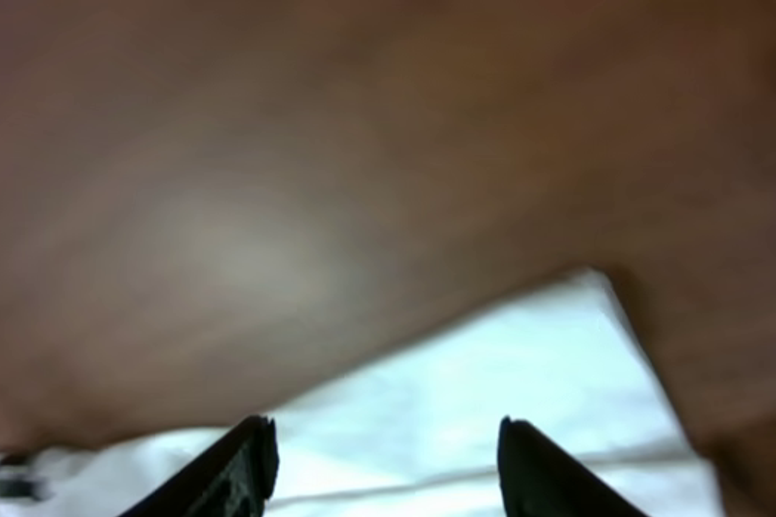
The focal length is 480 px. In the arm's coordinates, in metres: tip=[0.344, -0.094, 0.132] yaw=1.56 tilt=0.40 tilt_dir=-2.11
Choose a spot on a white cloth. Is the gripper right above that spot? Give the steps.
White cloth: pixel (510, 399)
Where the gripper would land: (495, 272)
Offset right in the image ≈ 0.012 m
Offset up in the image ≈ -0.065 m
Image right, in the arm's axes = (cos(yaw), sin(yaw)) = (cos(1.56), sin(1.56)) = (0.011, 1.000)
Image up, in the arm's axes = (-sin(yaw), cos(yaw)) = (-1.000, 0.011)
Move = offset right * image right + offset up * image up = 0.012 * (0.011, 1.000) + (-0.065) * (-1.000, 0.011) = (0.065, 0.011) m
Goal = tip + move = (0.344, -0.094) + (0.065, 0.011) = (0.409, -0.083) m
Length of the move = sqrt(0.065^2 + 0.011^2) = 0.066 m
Lined up (within 0.02 m)? 0.066 >= 0.02, so no
